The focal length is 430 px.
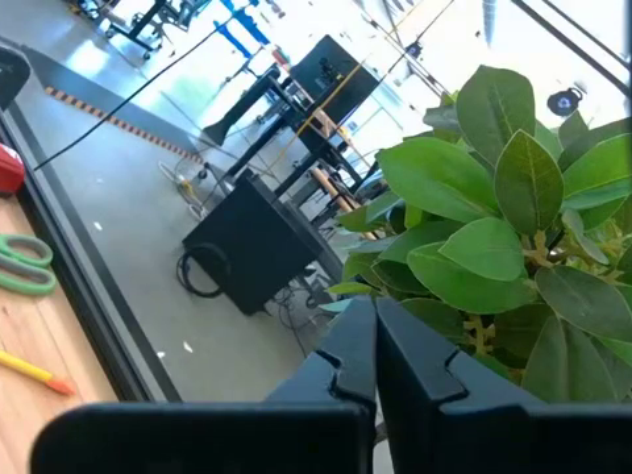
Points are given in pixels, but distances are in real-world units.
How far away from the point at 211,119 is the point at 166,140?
40.57 inches

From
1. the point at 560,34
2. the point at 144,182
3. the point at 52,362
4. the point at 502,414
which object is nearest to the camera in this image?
the point at 502,414

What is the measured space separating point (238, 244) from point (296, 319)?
879mm

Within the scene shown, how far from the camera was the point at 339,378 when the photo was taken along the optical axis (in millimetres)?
64

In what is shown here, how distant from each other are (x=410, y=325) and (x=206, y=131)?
4431 millimetres

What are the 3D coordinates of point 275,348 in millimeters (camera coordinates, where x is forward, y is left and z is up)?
(2511, 231, -651)

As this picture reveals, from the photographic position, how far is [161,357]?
5.747ft

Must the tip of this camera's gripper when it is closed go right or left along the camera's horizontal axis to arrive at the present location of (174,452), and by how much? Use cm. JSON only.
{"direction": "left", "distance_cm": 2.8}

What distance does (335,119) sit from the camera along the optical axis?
2.962 m

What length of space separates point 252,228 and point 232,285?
0.347 m

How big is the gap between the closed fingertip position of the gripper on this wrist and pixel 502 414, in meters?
0.067

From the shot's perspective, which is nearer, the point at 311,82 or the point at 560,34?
the point at 311,82

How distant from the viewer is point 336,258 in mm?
2732

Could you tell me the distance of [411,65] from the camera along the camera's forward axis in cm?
362.7

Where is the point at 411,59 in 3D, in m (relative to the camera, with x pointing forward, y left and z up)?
(3.655, -0.829, 1.531)

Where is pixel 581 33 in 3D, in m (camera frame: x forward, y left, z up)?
(3.283, -2.116, 1.621)

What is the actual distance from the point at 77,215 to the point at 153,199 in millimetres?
665

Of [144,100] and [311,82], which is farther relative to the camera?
[144,100]

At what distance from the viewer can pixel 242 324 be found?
240.5 centimetres

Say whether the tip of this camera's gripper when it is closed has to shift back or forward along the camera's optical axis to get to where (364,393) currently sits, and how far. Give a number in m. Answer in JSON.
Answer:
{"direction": "back", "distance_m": 0.048}

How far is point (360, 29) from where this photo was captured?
359.9 cm

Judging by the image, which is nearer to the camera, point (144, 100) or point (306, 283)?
point (306, 283)

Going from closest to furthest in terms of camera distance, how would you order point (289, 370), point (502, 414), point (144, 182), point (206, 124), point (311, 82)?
point (502, 414)
point (289, 370)
point (144, 182)
point (311, 82)
point (206, 124)

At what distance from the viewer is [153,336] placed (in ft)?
5.922

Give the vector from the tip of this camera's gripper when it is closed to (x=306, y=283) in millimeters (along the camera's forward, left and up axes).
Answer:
(3035, 84, -324)

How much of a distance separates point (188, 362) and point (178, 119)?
2.761 meters

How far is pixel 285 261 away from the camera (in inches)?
91.97
